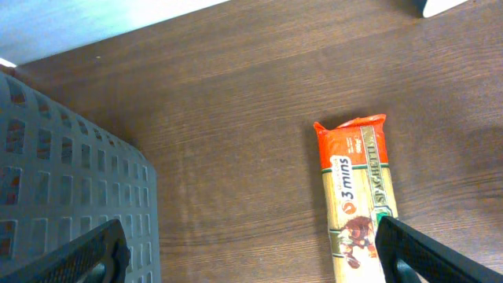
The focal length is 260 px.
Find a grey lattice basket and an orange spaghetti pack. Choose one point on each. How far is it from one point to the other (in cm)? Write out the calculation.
Grey lattice basket: at (77, 177), depth ≈ 23.0 cm
Orange spaghetti pack: at (354, 154), depth ≈ 32.4 cm
Gap across the image ≈ 28.9 cm
Depth gap = 32.4 - 23.0 = 9.4 cm
Distance = √(gap across the image² + depth gap²) = √(28.9² + 9.4²) = 30.4 cm
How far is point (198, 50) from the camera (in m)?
0.46
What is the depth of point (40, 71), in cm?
52.6
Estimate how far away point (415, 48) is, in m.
0.38
